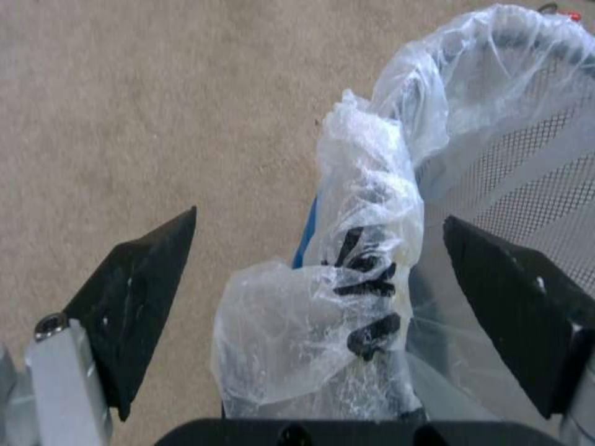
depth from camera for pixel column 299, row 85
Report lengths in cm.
~45.4 cm
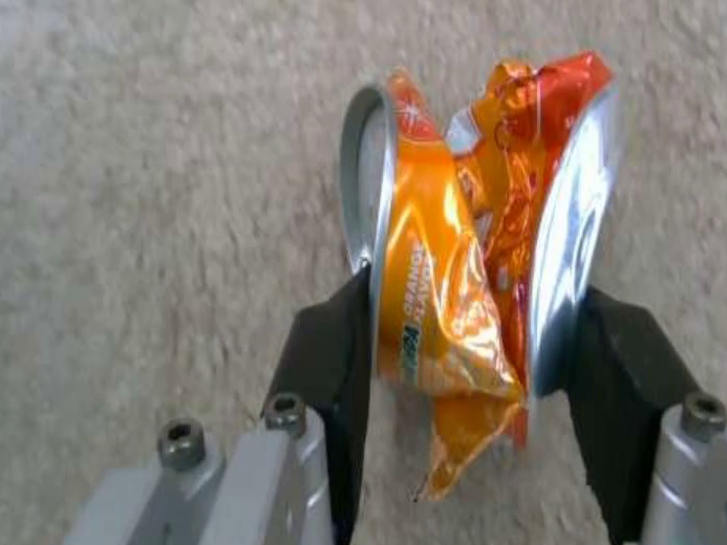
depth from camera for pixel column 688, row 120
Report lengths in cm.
~13.1 cm
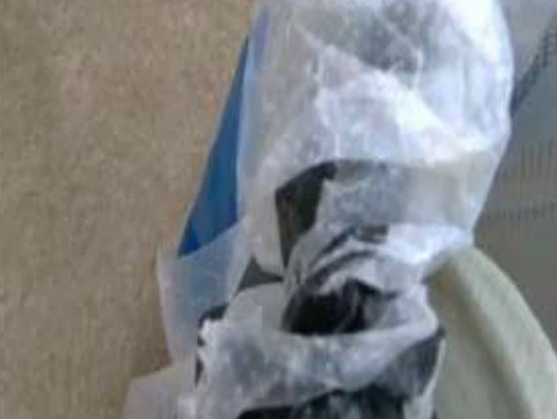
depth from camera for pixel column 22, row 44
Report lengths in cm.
~38.5 cm
